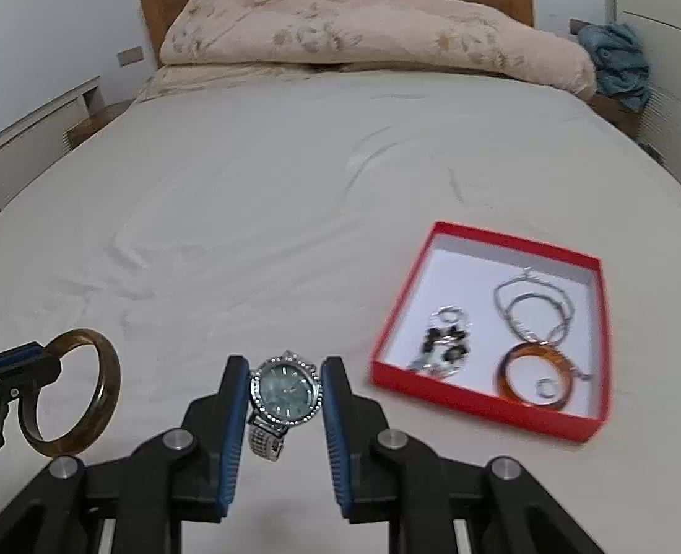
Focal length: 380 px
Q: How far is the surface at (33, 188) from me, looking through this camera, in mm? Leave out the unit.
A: 790
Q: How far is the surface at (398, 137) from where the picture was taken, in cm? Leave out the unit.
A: 70.7
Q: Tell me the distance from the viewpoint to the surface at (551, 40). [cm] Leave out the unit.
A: 98.6
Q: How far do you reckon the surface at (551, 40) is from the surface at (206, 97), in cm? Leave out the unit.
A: 124.2
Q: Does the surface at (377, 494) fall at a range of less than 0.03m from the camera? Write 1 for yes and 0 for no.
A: 0
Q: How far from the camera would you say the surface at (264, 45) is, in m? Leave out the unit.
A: 1.136
